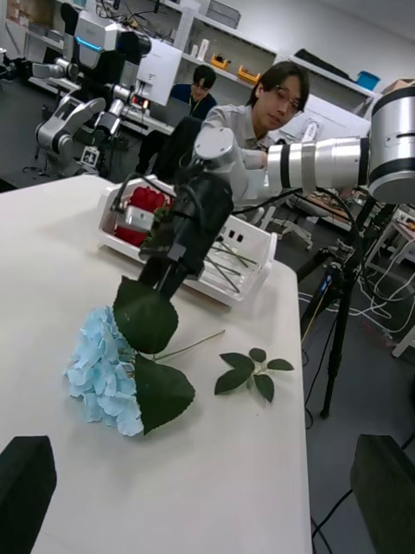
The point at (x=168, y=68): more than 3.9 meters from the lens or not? No
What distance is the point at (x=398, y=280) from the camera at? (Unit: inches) 161.3 inches
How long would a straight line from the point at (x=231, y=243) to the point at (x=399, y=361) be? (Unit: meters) 2.218 meters
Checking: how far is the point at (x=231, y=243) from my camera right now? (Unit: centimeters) 89.9 centimeters
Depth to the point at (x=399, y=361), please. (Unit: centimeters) 249.1 centimeters
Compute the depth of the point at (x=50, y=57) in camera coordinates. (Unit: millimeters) 5746 millimeters
